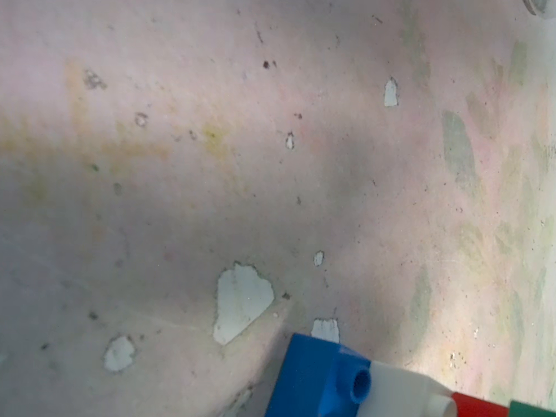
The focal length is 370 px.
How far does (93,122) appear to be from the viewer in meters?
0.081

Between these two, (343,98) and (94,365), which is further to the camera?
(343,98)

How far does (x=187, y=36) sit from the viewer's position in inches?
3.68

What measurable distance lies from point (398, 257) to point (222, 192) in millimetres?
82

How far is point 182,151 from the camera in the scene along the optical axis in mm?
91

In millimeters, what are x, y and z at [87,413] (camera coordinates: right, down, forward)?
(-37, 38, 77)

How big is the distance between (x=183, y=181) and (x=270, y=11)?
0.170 feet

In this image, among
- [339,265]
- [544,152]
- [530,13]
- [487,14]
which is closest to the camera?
[339,265]

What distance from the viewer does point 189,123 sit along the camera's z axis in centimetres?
9.3

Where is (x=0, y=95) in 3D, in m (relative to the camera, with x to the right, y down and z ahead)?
(-0.046, -0.017, 0.073)

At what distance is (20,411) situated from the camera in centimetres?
7.1

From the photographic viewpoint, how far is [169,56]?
0.298 feet

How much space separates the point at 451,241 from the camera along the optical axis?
0.175 m

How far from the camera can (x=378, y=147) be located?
5.47 inches

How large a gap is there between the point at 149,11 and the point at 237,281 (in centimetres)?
6.0

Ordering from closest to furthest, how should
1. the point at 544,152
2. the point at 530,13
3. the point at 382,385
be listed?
the point at 382,385, the point at 530,13, the point at 544,152

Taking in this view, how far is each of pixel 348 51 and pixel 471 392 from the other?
17.7 cm

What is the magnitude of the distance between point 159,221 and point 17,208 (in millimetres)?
24

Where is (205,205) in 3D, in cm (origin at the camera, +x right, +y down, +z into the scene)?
(-1.7, 0.0, 9.4)

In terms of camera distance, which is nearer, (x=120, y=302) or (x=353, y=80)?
(x=120, y=302)

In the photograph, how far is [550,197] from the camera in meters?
0.294

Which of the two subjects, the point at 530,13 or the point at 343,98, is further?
the point at 530,13

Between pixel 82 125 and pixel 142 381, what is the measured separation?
0.166 ft
